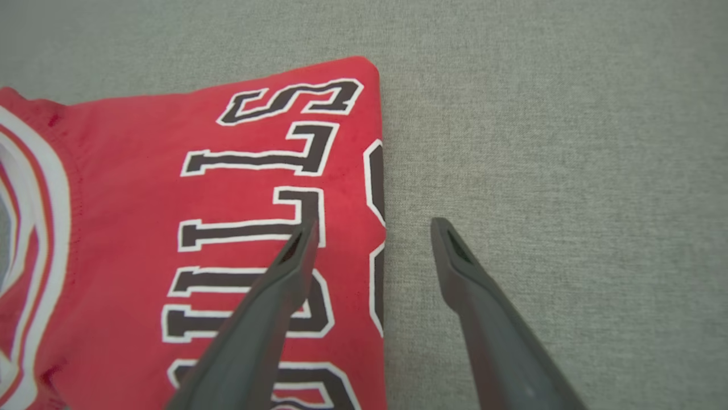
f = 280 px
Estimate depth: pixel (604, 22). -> 0.169 metres
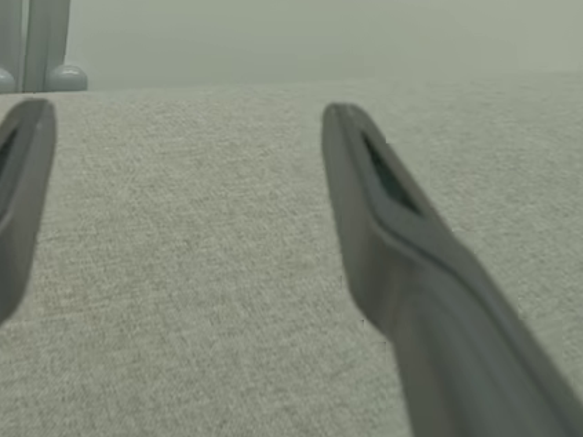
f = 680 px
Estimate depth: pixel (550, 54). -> 0.990 metres
